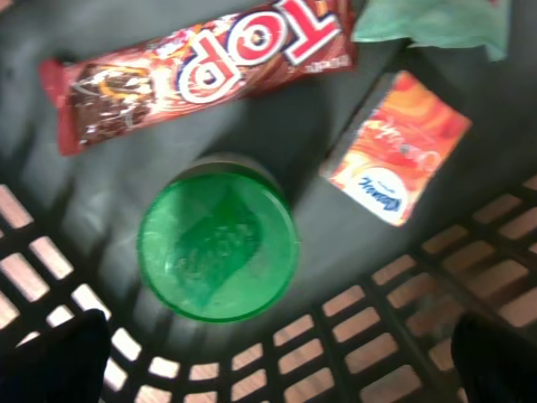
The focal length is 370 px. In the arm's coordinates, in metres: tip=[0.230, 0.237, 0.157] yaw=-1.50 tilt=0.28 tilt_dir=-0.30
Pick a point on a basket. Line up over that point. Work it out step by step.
Basket: pixel (526, 261)
Spot straight below the gripper: (262, 257)
Gap right in the image ~ 0.131 m
Gap up in the image ~ -0.010 m
Image right, in the arm's axes = (cos(yaw), sin(yaw)) = (cos(-1.50), sin(-1.50)) = (0.071, -0.997)
Image up, in the arm's axes = (-sin(yaw), cos(yaw)) = (0.997, 0.071)
Move = gap right * image right + gap up * image up = 0.131 * (0.071, -0.997) + (-0.010) * (0.997, 0.071) = (-0.001, -0.131) m
Goal = tip + move = (0.230, 0.237) + (-0.001, -0.131) = (0.229, 0.106) m
Distance to move = sqrt((-0.001)**2 + (-0.131)**2) = 0.131 m
Lined up to begin with (within 0.02 m)? 0.131 >= 0.02, so no
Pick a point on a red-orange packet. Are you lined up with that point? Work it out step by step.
Red-orange packet: pixel (412, 132)
Spot straight below the gripper: (262, 257)
Gap right in the image ~ 0.084 m
Gap up in the image ~ 0.051 m
Image right, in the arm's axes = (cos(yaw), sin(yaw)) = (cos(-1.50), sin(-1.50)) = (0.071, -0.997)
Image up, in the arm's axes = (-sin(yaw), cos(yaw)) = (0.997, 0.071)
Move = gap right * image right + gap up * image up = 0.084 * (0.071, -0.997) + 0.051 * (0.997, 0.071) = (0.057, -0.080) m
Goal = tip + move = (0.230, 0.237) + (0.057, -0.080) = (0.287, 0.157) m
Distance to move = sqrt(0.057**2 + (-0.080)**2) = 0.098 m
Lined up (within 0.02 m)? 0.098 >= 0.02, so no
